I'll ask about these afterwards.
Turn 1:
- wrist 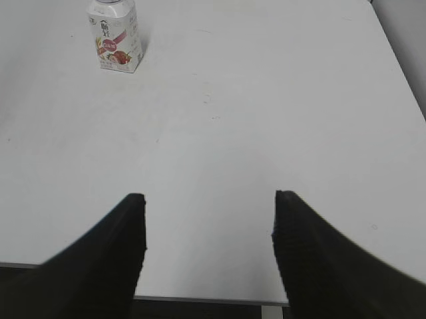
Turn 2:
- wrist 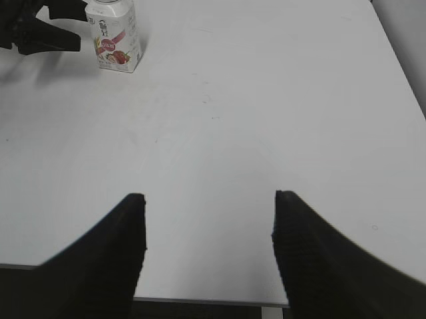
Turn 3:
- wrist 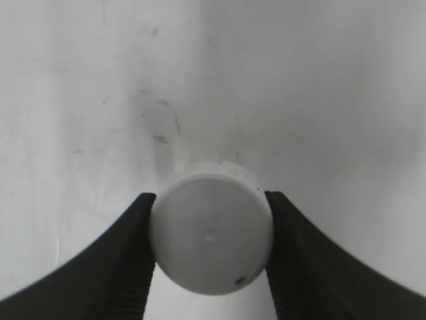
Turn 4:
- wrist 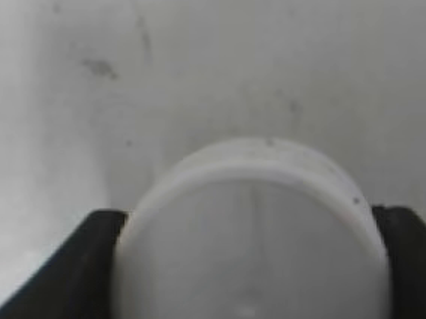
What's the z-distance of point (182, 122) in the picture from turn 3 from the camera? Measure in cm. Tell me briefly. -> 12.9 centimeters, roughly.
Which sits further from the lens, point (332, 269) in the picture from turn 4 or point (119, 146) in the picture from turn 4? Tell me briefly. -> That would be point (119, 146) in the picture from turn 4.
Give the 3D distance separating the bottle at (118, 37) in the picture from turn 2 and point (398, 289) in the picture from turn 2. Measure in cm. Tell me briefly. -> Around 45.4 centimeters, point to point.
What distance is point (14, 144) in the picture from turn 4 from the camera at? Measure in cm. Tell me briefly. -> Somewhere near 12.4 centimeters.
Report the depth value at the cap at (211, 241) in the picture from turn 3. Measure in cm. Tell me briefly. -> 9.9 centimeters from the camera.
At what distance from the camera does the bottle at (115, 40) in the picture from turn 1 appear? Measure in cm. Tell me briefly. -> Roughly 45.3 centimeters.
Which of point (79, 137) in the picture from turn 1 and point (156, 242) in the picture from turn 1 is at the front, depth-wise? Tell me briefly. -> Point (156, 242) in the picture from turn 1 is closer to the camera.
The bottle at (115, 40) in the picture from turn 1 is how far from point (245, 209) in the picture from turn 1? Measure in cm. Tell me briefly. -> 29.0 centimeters or so.
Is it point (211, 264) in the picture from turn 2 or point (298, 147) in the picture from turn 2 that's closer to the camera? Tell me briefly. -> Going with point (211, 264) in the picture from turn 2.
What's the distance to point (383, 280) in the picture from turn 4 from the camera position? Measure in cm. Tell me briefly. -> Its depth is about 10.0 centimeters.
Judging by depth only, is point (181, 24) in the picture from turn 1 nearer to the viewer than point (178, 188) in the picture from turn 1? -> no
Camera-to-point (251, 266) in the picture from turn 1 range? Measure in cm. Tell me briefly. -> I'd estimate 34.2 centimeters.
